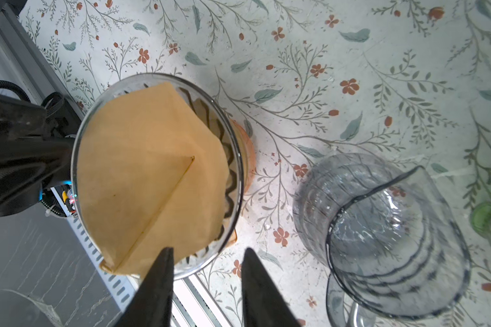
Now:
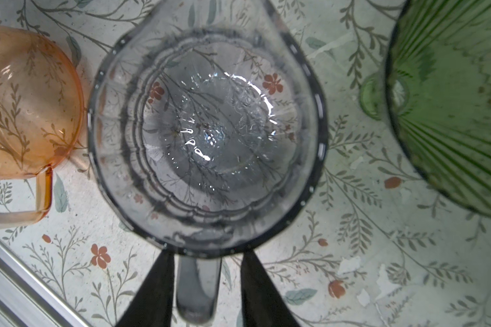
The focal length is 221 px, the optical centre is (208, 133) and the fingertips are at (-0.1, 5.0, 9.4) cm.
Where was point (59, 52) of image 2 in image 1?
[241, 130]
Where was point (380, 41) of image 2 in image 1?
out of view
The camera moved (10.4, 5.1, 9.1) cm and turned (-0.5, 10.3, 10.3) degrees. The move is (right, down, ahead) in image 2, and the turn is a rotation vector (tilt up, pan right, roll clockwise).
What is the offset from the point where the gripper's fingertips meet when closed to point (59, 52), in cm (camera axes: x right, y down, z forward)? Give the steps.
In image 1: (241, 130)
Lens distortion: small
Without the rotation = (241, 130) rotated by (0.5, -10.3, -10.3) degrees = (200, 126)
Parallax in x = 200 - 59 = 141 px
Pixels from centre = 200 - 208 = -8 px
Depth = (focal length × move right - pixels from centre × move ahead) / parallax = (221 × 10.4 - (-8) × 9.1) / 141 = (2298.4 - (-72.8)) / 141 = 2371.2 / 141 = 16.8 cm
Right of the camera ≈ -11.3 cm
Down from the camera ≈ -5.8 cm
From the fingertips = (right, down, depth) - fingertips = (-11.3, -5.8, 16.8) - (-0.1, 5.0, 9.4) = (-11.2, -10.8, 7.4) cm
Between the fingers? no
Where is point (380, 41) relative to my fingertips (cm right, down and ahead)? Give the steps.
In image 1: out of view, so can't triangulate
Estimated depth ≈ 14.7 cm
Right of the camera ≈ 11.5 cm
Down from the camera ≈ -5.8 cm
From the fingertips = (right, down, depth) - fingertips = (11.5, -5.8, 14.7) - (-0.1, 5.0, 9.4) = (11.6, -10.8, 5.3) cm
Between the fingers? no
